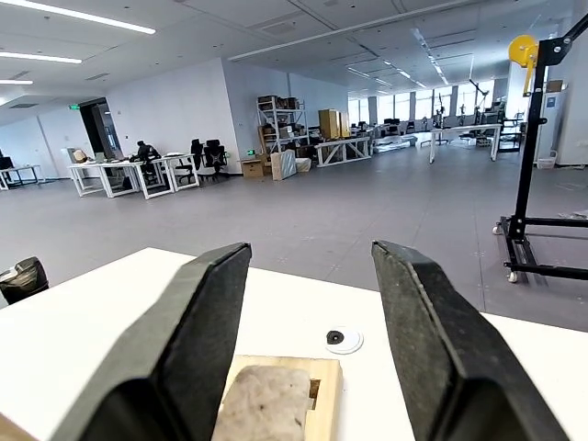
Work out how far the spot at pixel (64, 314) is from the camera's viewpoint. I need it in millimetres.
Somewhere near 484mm.
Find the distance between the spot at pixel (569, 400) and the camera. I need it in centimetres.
Approximately 24.2cm.
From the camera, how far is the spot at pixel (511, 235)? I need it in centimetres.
Maybe 167.0cm.
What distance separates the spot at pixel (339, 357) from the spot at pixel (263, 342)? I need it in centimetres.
About 10.1cm, straight-line.
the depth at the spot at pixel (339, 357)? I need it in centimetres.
Looks like 31.9cm.
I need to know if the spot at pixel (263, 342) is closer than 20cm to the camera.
nope
